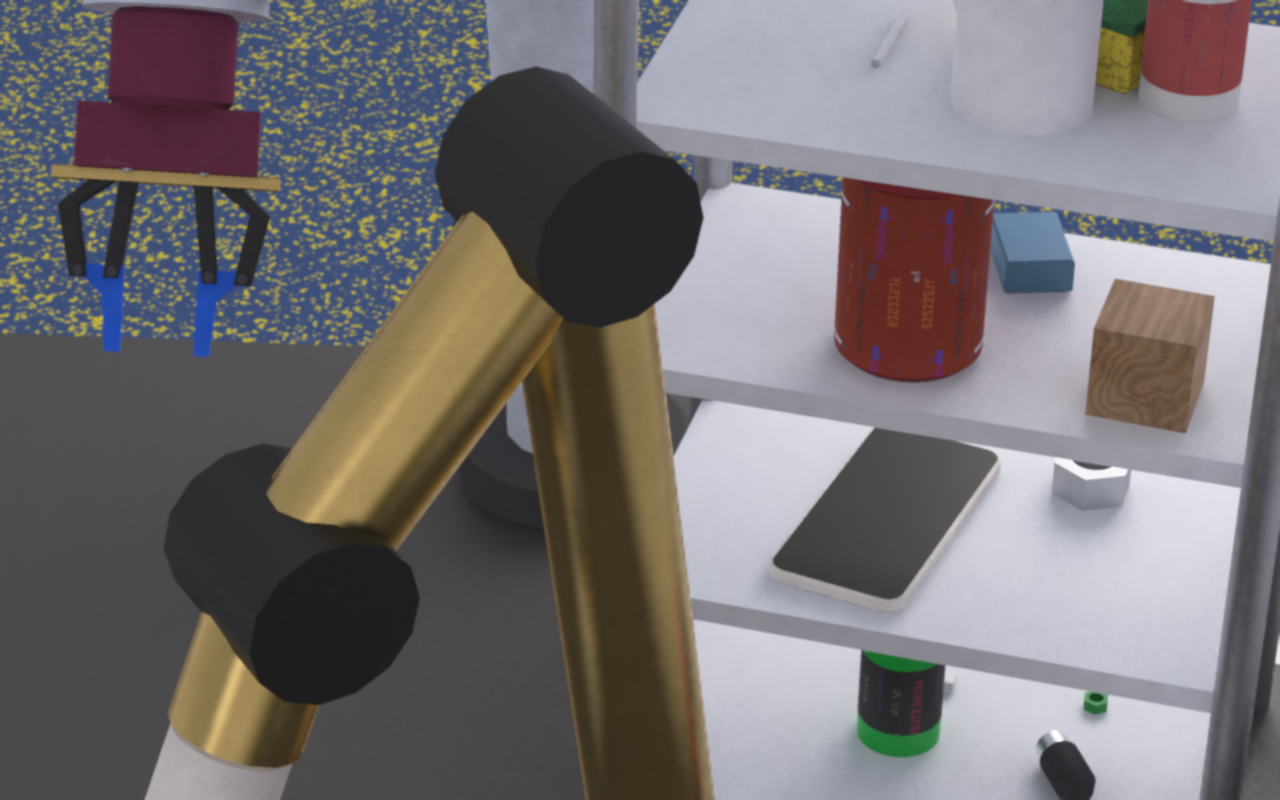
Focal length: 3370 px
depth to the plug at pixel (1065, 767) = 180 cm.
depth of the nut at pixel (1095, 702) = 187 cm.
z offset the spot at (371, 150) from the spot at (678, 427) = 215 cm.
range offset the spot at (1179, 466) behind the spot at (155, 788) = 30 cm.
